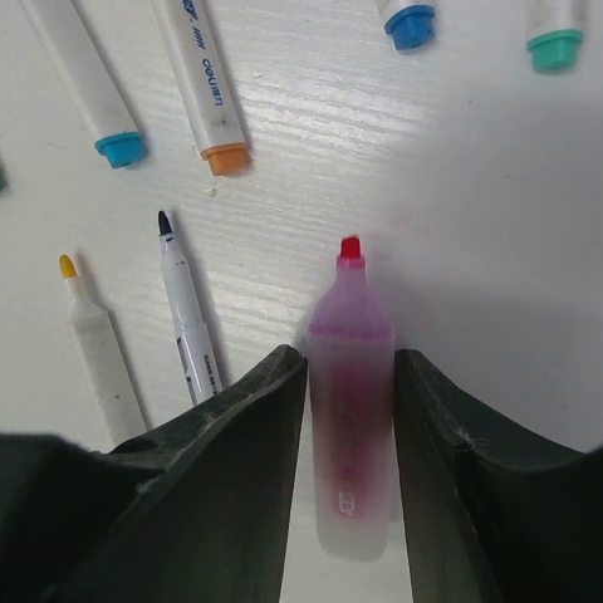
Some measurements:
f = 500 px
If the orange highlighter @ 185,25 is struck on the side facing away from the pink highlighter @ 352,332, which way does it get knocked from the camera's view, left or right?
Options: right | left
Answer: right
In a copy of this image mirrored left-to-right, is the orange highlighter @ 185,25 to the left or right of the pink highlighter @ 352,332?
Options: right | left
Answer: right
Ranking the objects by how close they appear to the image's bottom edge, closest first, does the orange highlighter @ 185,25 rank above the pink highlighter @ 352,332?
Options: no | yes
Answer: no
